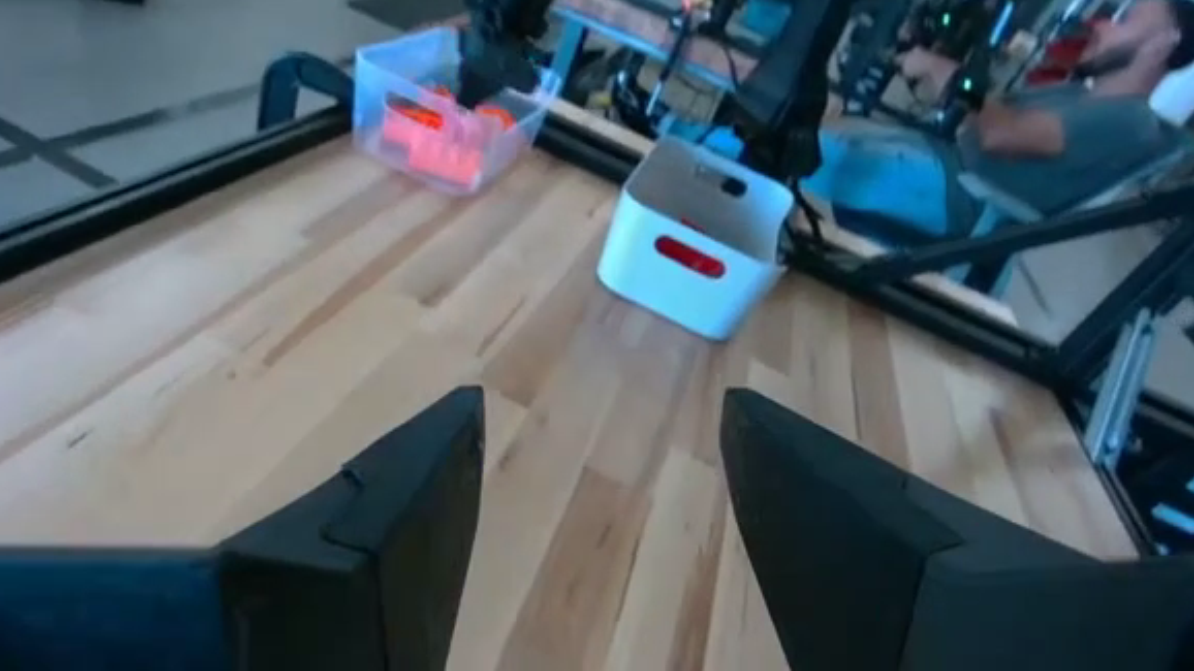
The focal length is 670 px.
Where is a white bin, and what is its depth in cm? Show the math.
Pixel: (688, 261)
Opposite edges: (618, 203), (778, 276)
Size in pixels = sqrt((778 - 618)^2 + (276 - 203)^2) = 176 px
Physical size: about 13.0 cm
Distance from the camera = focal length * physical size / size in pixels = 670 * 13.0 / 176 = 49.5 cm
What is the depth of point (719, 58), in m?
1.631
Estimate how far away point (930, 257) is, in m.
0.655
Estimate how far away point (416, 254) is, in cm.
49.4
